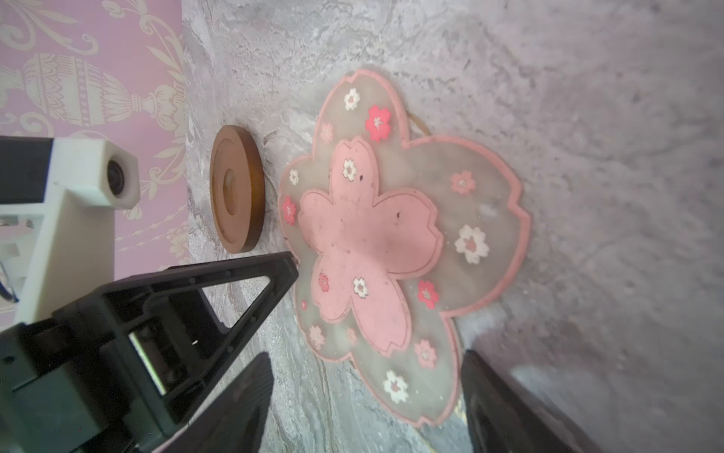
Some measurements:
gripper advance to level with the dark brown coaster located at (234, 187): 163 millimeters.
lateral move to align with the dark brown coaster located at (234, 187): Left by 117 millimeters.
